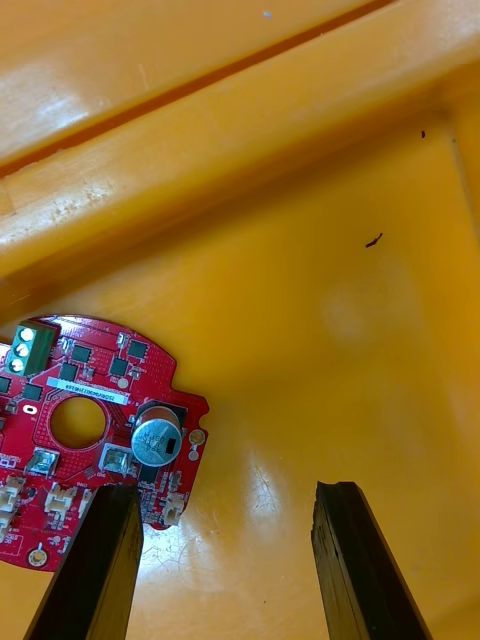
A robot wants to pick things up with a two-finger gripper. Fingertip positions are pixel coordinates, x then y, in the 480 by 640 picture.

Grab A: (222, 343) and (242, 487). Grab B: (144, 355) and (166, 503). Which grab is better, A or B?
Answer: B

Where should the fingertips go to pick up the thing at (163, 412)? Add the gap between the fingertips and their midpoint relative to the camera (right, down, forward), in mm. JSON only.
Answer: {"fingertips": [[99, 430], [208, 430]], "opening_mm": 38, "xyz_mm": [-26, 42, 137]}

